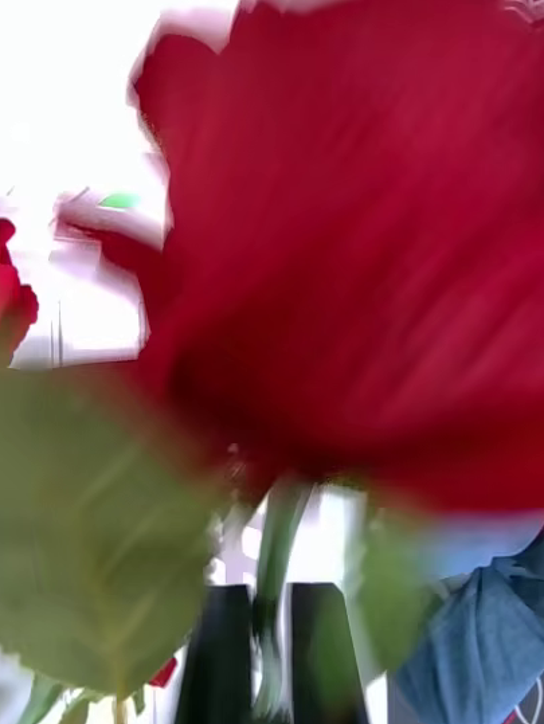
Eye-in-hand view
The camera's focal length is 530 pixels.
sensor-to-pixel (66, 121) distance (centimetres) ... 26.5
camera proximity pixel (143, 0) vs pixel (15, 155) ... pixel (15, 155)
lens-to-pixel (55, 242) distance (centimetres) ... 26.4
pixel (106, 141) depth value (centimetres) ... 27.9
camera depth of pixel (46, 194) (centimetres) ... 26.0
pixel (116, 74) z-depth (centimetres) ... 28.1
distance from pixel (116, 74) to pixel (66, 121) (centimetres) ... 4.3
